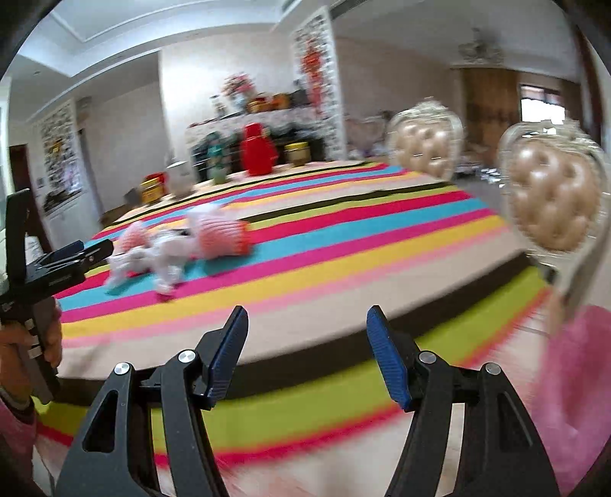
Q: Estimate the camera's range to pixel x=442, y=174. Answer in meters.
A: 1.048 meters.
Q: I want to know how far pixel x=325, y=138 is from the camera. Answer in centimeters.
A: 263.9 centimeters.
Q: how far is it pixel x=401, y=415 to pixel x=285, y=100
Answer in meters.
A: 3.062 meters.
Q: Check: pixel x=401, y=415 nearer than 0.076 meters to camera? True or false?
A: False.
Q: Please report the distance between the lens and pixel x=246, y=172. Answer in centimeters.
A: 106.2 centimeters.
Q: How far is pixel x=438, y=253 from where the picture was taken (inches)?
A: 12.5 inches.
